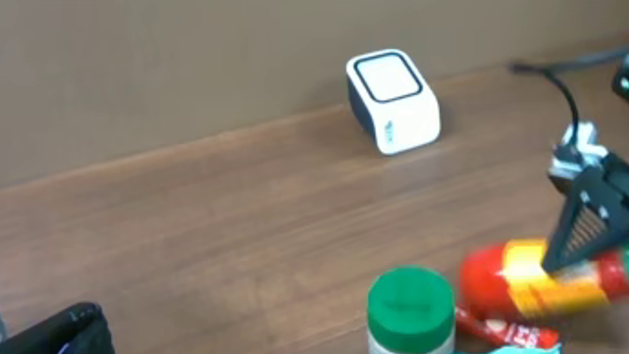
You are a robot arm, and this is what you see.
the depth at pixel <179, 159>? The z-distance from the camera to pixel <179, 159> is 77.7 cm.
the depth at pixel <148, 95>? The z-distance from the camera to pixel <148, 95> is 76.3 cm.
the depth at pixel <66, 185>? The z-distance from the camera to pixel <66, 185> is 76.0 cm.
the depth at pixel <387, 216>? The z-distance from the camera to pixel <387, 216> is 64.2 cm.
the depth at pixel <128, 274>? The z-distance from the camera to pixel <128, 274> is 62.1 cm.
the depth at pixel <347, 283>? The z-distance from the camera to pixel <347, 283> is 57.3 cm.
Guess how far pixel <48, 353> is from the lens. The distance from the camera to pixel <48, 353> is 8.7 cm.
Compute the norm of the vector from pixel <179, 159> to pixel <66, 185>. In the real scene, pixel <179, 159> and pixel <66, 185> are separated by 13.2 cm, point to point.
